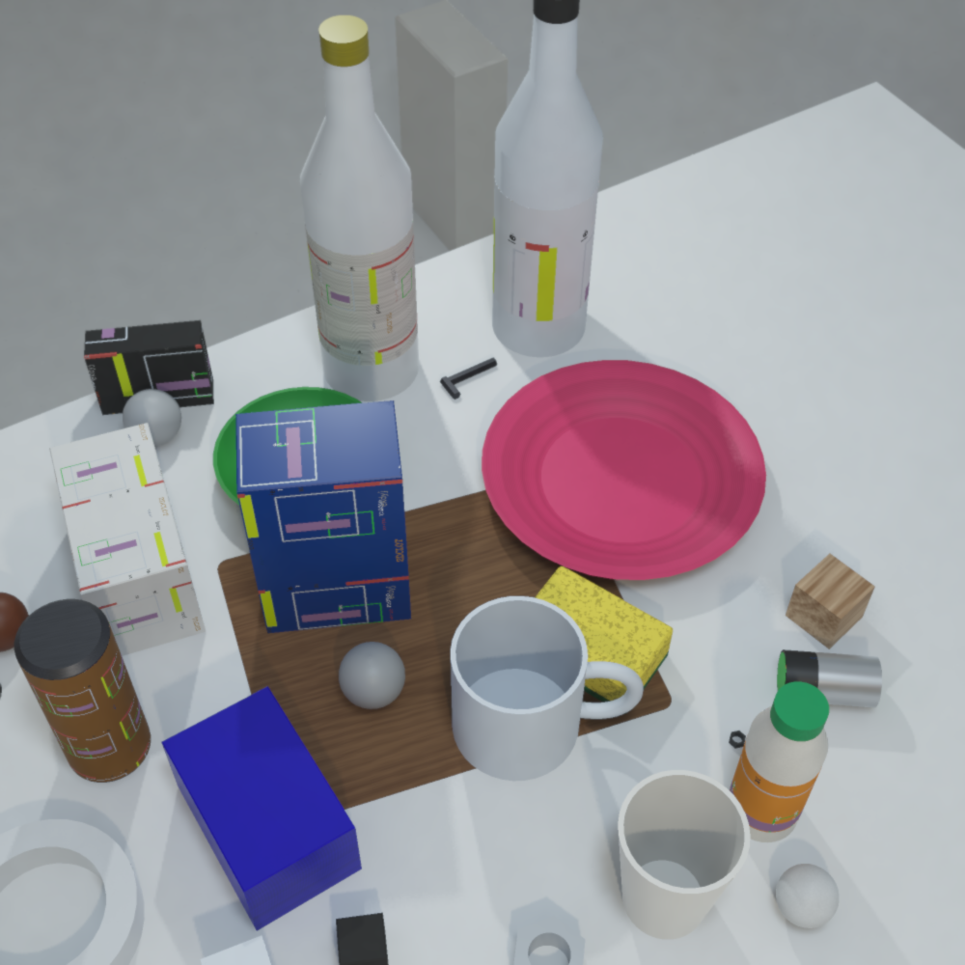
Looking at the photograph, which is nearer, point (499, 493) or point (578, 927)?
point (578, 927)

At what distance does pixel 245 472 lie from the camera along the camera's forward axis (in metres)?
0.81

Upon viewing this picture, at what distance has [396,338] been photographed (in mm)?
1009

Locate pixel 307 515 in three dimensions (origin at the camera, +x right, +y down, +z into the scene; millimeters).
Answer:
(-106, 20, 824)

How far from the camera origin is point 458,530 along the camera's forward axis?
97.5cm

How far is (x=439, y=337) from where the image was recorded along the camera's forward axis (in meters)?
1.10

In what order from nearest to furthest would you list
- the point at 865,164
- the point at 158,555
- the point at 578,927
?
the point at 578,927 → the point at 158,555 → the point at 865,164

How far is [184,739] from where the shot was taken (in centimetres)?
80.3

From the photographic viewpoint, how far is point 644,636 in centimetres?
88.1

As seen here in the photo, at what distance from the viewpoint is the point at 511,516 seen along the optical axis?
3.146 ft

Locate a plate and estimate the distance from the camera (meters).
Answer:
(623, 469), 1.006 meters

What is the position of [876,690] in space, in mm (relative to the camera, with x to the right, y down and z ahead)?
(250, 132, 865)

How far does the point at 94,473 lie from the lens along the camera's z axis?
903 millimetres

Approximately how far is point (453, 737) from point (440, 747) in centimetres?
1.0

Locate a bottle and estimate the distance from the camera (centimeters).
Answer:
(545, 195), 95.5 centimeters

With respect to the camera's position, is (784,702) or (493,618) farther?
(493,618)

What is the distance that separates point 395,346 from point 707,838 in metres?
0.43

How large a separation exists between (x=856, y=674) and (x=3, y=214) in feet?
6.69

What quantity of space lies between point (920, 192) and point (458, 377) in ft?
1.54
